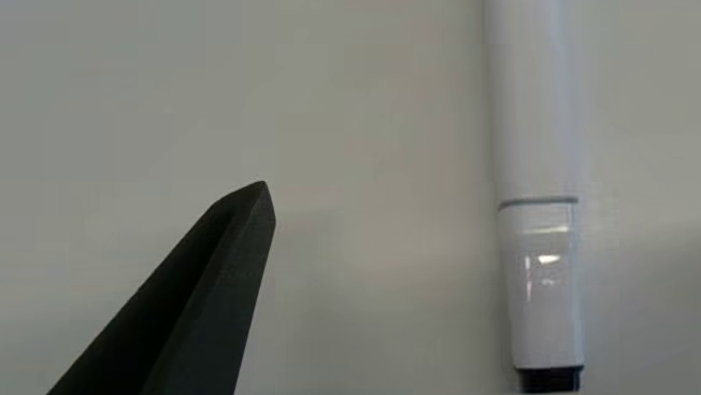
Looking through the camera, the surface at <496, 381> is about 14.8 cm away.
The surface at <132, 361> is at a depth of 9.0 cm.
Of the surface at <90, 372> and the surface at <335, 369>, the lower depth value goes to the surface at <90, 372>.
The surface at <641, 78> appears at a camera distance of 15.7 cm.
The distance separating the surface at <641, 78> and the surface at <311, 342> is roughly 9.8 cm.
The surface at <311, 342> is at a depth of 15.8 cm.
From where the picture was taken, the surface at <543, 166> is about 15.0 cm away.
